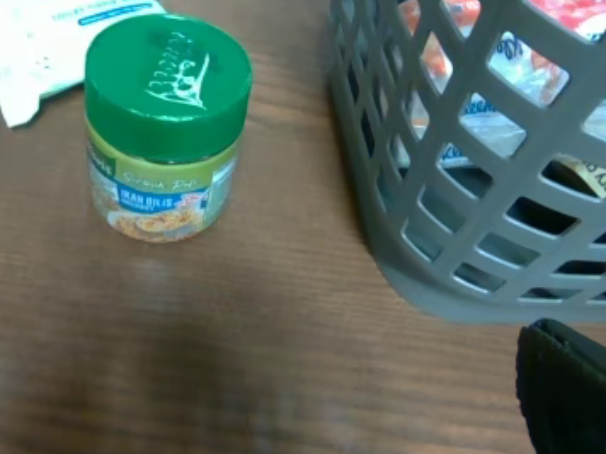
Query: What horizontal direction, left or right, takes the green-lidded jar to the white wipes pack in this picture?
Result: left
Query: Can you confirm whether the green-lidded jar is wider than 10 cm?
Result: nope
